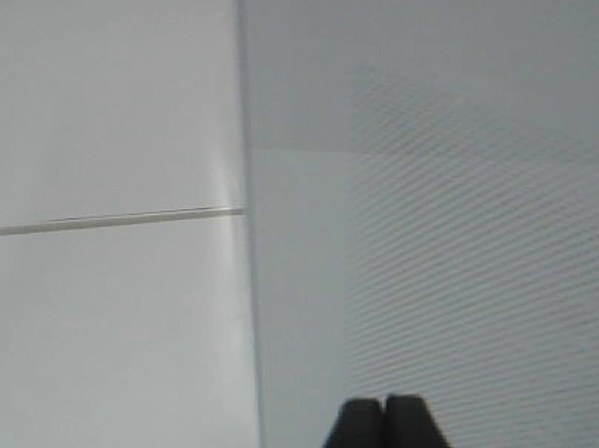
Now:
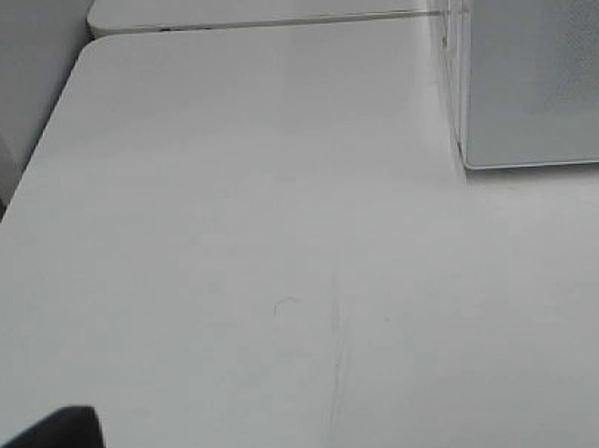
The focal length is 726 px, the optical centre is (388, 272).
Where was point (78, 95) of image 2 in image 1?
out of view
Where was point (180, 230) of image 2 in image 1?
out of view
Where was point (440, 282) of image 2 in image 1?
out of view
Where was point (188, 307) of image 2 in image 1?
out of view
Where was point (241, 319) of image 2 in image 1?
out of view
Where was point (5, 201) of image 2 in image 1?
out of view
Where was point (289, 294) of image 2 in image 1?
out of view
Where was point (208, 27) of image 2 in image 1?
out of view
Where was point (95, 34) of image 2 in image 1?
out of view
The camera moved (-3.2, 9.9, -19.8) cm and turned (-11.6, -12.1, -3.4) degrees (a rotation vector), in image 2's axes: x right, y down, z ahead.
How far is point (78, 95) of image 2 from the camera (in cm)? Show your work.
In image 1: out of view, so can't triangulate
Depth: about 63.4 cm
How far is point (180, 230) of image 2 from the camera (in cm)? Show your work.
In image 1: out of view, so can't triangulate
Depth: about 51.0 cm
